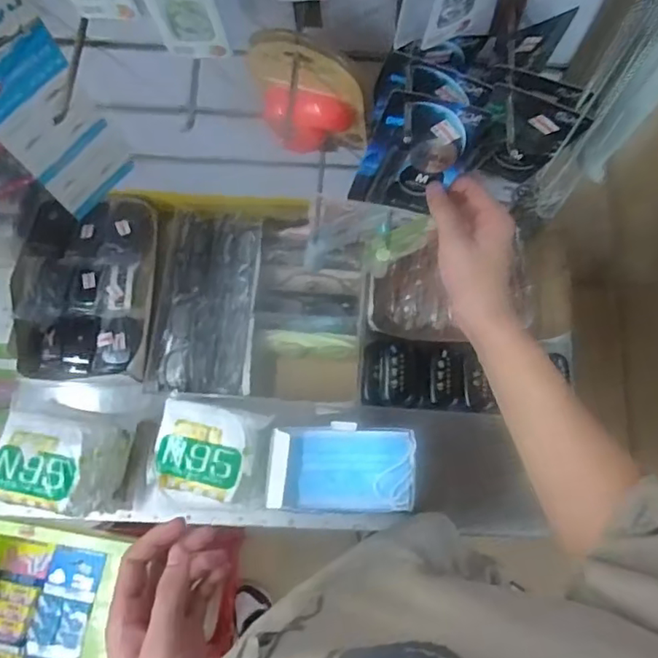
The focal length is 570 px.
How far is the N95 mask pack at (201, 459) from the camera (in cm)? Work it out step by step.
Edges: (220, 404), (193, 507)
True size ≈ 13.9 cm
Apparent size = √((220 − 193)² + (507 − 404)²) = 106 px
Distance = focal length × true size / apparent size = 570 × 13.9 / 106 = 74.7 cm
